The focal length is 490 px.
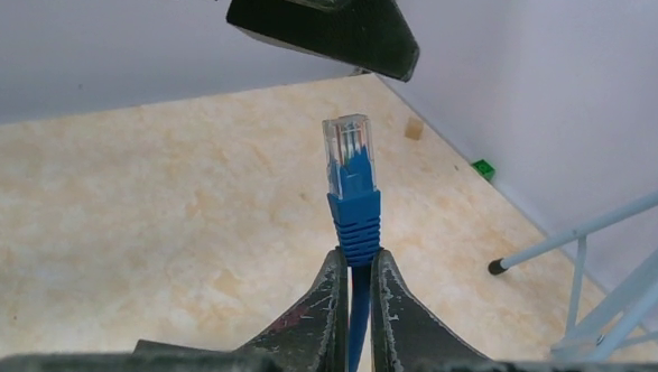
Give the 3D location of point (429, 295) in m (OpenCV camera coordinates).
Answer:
(0.125, 0.134, 0.584)

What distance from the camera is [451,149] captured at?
2.713 ft

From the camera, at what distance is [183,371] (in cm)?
3.4

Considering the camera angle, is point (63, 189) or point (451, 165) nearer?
point (63, 189)

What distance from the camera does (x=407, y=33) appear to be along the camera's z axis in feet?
0.541

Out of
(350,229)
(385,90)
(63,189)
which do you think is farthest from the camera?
(385,90)

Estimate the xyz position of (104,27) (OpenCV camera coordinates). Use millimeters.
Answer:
(-297, -211, 679)

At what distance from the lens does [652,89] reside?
580 mm

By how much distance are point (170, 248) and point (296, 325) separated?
495 millimetres

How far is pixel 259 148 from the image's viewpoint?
71.0cm

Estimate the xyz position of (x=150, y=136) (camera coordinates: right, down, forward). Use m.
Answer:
(-0.236, -0.066, 0.675)

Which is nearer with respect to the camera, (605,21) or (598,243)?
(605,21)

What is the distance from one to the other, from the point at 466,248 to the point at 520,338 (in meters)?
0.143

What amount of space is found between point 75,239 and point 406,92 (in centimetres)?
61.3

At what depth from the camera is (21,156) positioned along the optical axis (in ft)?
1.965

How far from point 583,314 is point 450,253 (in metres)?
0.198

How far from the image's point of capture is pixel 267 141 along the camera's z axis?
723 millimetres

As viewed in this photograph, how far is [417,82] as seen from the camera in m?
0.895

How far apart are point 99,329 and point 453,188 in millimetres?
512

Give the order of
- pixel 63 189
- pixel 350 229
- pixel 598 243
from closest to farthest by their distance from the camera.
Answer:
pixel 350 229, pixel 63 189, pixel 598 243

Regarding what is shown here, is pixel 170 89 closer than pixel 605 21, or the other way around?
pixel 605 21

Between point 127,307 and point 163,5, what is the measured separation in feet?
1.400

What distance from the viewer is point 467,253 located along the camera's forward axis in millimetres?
650
